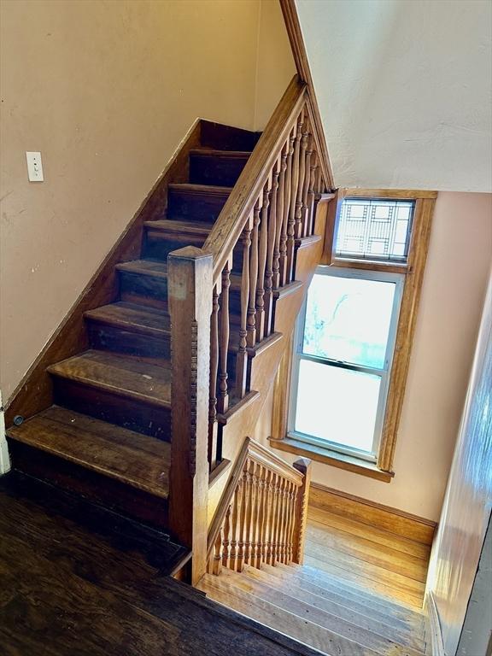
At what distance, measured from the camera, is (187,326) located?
1.35 meters

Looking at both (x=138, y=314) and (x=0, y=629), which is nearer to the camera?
(x=0, y=629)

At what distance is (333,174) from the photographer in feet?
7.43

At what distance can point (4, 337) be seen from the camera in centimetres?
180

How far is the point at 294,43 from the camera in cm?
168

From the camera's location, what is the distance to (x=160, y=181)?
8.08 ft

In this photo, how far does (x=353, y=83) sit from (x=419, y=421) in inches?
106

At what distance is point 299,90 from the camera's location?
1823 mm

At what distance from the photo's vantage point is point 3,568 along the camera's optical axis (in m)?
1.40

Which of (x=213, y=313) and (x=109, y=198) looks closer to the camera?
(x=213, y=313)

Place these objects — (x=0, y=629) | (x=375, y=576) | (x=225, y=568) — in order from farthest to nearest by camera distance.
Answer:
(x=375, y=576) > (x=225, y=568) > (x=0, y=629)

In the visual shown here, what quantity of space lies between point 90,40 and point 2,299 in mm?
1161

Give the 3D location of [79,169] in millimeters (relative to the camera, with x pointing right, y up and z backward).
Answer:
(-738, 700, -1982)

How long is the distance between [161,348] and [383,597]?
2.47m

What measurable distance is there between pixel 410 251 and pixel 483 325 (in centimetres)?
81

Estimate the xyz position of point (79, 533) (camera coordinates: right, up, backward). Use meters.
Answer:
(-0.57, -0.71, -1.55)

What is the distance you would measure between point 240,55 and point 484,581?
3.26 m

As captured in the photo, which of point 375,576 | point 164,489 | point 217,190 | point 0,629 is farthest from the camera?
point 375,576

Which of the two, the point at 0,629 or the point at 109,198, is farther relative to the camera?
the point at 109,198

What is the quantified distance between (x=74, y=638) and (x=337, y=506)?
317 centimetres

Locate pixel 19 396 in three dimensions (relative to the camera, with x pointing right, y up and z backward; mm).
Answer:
(-955, -290, -1890)

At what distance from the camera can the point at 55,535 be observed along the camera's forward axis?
5.02ft

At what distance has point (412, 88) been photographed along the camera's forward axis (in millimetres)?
1602
